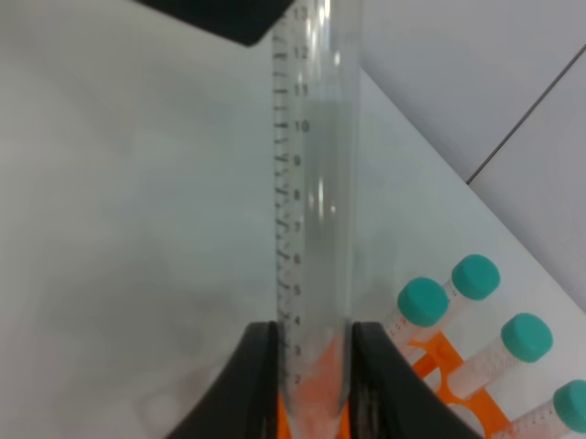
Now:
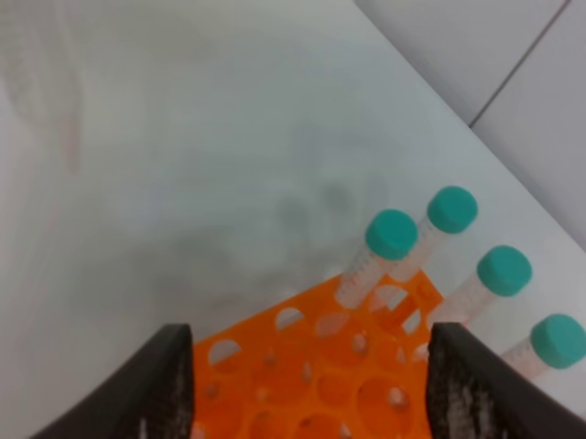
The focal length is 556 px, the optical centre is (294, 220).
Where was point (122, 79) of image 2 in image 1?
[143, 136]
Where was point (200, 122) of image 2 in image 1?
[217, 178]
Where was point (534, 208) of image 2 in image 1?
[531, 265]
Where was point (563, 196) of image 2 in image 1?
[558, 253]
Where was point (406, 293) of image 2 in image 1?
[424, 351]
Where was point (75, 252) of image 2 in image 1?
[102, 309]
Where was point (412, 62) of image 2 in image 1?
[412, 121]
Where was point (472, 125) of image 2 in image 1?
[469, 182]
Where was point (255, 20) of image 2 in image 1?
[266, 80]
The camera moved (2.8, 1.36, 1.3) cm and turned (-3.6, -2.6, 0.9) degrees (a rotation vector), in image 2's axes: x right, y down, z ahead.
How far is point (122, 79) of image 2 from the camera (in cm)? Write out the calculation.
Match in image 1: (143, 136)
Lens distortion: small
With the camera's turn undone = (143, 136) rotated by (3.6, 2.6, -0.9) degrees = (167, 103)
Disparity in x = 167 - 122 = 45 px
Pixels from centre = 167 - 294 = -127 px
Depth = (focal length * move right - pixels from centre * move ahead) / disparity = (556 * 2.8 - (-127) * 1.3) / 45 = (1556.8 - (-165.1)) / 45 = 1721.9 / 45 = 38.3 cm
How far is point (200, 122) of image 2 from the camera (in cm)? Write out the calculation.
Match in image 1: (217, 178)
Lens distortion: small
With the camera's turn undone = (217, 178) rotated by (3.6, 2.6, -0.9) degrees = (241, 144)
Disparity in x = 241 - 200 = 41 px
Pixels from centre = 241 - 294 = -53 px
Depth = (focal length * move right - pixels from centre * move ahead) / disparity = (556 * 2.8 - (-53) * 1.3) / 41 = (1556.8 - (-68.9)) / 41 = 1625.7 / 41 = 39.7 cm
